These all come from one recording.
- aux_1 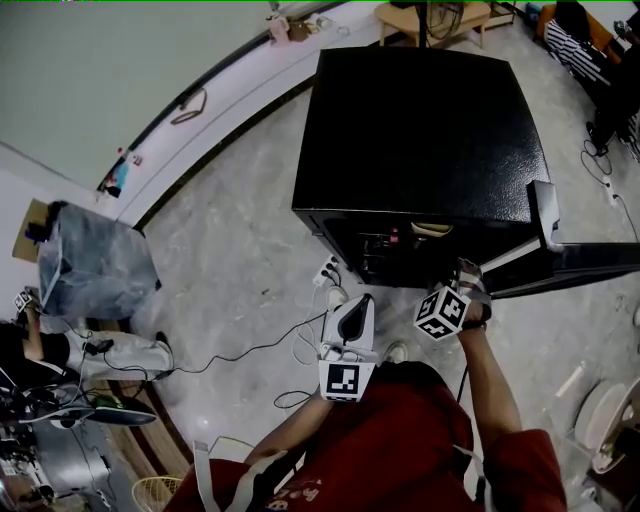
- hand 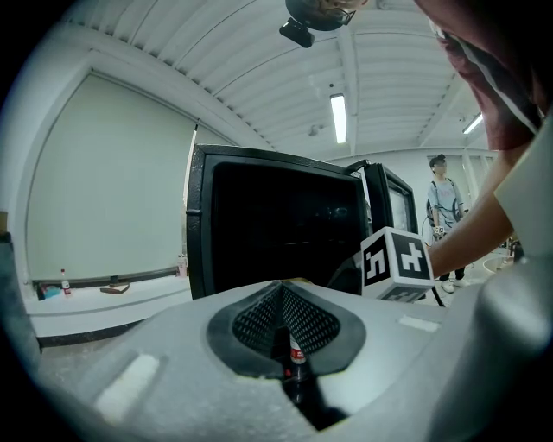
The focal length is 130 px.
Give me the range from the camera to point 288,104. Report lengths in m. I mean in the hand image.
1.72

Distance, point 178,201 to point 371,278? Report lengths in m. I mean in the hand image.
1.80

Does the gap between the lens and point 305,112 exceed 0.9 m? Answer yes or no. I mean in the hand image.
yes

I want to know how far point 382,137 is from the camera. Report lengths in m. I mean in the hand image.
2.17

